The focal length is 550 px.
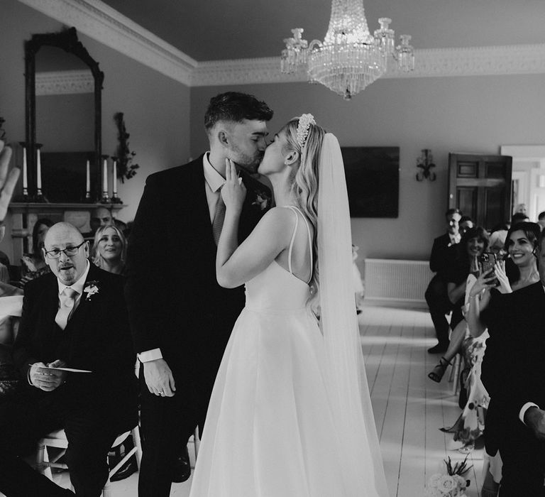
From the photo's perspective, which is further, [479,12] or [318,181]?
[479,12]

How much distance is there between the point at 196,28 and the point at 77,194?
271cm

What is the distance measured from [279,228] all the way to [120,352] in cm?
104

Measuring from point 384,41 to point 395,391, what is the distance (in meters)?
3.16

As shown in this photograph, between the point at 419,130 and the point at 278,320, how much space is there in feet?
22.8

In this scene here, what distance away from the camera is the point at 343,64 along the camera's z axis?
16.0ft

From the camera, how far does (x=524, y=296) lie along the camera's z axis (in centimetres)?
223

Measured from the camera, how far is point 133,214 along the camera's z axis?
24.6ft

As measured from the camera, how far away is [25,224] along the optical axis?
5109mm

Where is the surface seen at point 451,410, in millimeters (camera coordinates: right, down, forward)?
(1299, 1171, 4012)

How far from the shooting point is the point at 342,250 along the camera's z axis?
202 cm

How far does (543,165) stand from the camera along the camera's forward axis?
7.93 m

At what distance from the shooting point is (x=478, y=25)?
270 inches

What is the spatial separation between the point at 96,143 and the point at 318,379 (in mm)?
5178

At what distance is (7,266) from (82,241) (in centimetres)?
177

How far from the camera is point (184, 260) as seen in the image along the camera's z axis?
1.96 m

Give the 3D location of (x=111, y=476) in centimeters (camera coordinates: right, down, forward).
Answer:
(-82, 116, 283)

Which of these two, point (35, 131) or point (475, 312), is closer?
point (475, 312)

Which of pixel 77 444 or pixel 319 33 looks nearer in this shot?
pixel 77 444

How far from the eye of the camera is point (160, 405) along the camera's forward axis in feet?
6.35

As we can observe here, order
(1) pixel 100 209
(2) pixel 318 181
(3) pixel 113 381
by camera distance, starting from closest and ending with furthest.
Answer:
(2) pixel 318 181
(3) pixel 113 381
(1) pixel 100 209

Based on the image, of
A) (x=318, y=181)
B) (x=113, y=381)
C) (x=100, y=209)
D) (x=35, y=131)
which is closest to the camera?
(x=318, y=181)

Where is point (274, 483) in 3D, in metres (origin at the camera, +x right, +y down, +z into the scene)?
(0.01, 0.76, 1.80)
